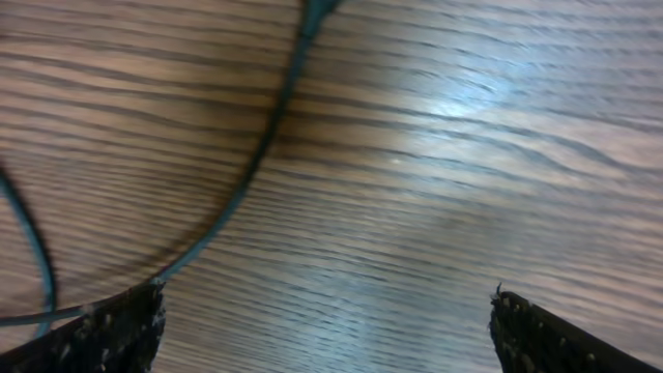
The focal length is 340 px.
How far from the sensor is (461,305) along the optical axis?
0.128 metres

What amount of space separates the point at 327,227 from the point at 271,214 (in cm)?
2.2

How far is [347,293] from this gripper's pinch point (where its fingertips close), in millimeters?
39

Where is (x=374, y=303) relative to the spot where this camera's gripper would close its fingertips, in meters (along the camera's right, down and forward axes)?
(0.017, 0.012, 0.037)

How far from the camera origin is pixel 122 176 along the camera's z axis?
13.3 centimetres

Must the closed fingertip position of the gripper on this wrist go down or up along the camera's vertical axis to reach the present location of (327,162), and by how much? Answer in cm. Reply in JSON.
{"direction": "up", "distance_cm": 4.3}

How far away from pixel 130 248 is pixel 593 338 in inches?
6.07

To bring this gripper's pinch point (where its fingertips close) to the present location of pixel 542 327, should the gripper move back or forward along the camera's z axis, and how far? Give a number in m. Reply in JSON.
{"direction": "back", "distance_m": 0.021}

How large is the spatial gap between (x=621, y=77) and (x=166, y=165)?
6.28 inches

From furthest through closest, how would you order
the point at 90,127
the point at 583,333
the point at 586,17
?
the point at 90,127, the point at 586,17, the point at 583,333

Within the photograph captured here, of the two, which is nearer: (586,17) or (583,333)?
(583,333)

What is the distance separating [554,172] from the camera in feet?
0.375

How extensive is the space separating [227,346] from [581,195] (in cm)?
15.0

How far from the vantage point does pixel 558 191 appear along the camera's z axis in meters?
0.116

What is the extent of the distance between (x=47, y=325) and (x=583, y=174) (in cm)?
22.8

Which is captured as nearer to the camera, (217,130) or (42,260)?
(217,130)

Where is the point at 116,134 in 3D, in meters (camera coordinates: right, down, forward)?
(-0.084, -0.021, 0.129)

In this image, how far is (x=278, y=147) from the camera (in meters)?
0.123

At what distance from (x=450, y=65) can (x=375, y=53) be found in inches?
0.98

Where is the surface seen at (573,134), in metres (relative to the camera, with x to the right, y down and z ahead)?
(0.080, -0.018, 0.111)

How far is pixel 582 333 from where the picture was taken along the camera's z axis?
0.069 meters

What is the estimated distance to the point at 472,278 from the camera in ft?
0.412

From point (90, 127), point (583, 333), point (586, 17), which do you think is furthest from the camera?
point (90, 127)

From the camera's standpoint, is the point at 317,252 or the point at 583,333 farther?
the point at 317,252

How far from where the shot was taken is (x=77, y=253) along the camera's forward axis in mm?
143

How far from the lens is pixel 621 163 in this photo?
0.111 m

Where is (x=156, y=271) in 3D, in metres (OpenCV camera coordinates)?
(-0.073, 0.035, 0.139)
